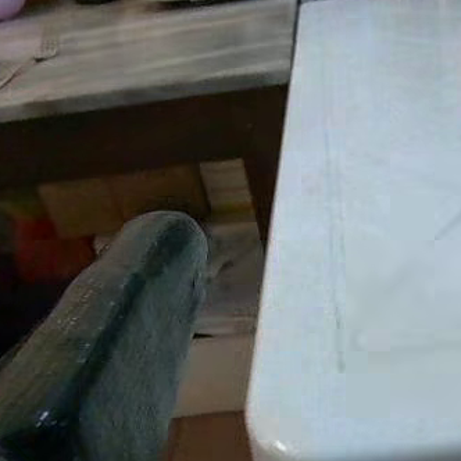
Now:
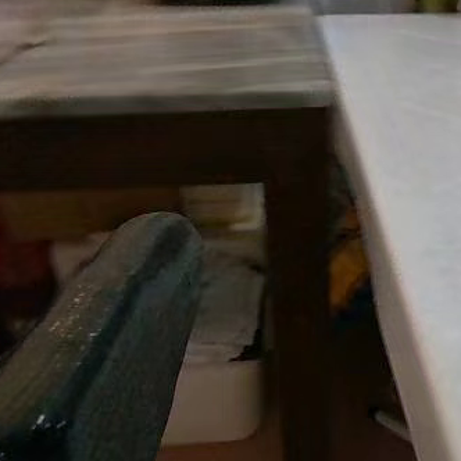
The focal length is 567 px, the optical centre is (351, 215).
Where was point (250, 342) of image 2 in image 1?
hidden
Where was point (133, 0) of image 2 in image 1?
[140, 9]
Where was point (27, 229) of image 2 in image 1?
[73, 226]
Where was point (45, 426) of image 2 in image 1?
on the gripper
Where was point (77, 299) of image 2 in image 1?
on the gripper
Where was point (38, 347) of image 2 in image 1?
on the gripper
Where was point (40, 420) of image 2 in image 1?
on the gripper
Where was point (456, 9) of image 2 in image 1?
out of view
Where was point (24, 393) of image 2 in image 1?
on the gripper
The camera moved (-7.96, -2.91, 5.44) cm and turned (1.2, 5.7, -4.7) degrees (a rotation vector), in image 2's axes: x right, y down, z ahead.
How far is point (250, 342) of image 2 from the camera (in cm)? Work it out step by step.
In image 1: hidden, so can't triangulate
Depth by eye ≈ 85.7 cm
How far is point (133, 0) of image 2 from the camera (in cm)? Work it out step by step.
In image 1: (140, 9)
Lens distortion: small
With the camera's turn undone = (140, 9) rotated by (-1.2, -5.7, 4.7) degrees = (93, -5)
Parallax in x = 93 − 133 = -40 px
Pixels from centre = 93 − 351 = -258 px
Depth = (focal length × move right − pixels from centre × move ahead) / parallax = (567 × (-7.96) − (-258) × 5.44) / (-40) = (-4513.32 − (-1403.52)) / (-40) = -3109.8 / (-40) = 77.7 cm
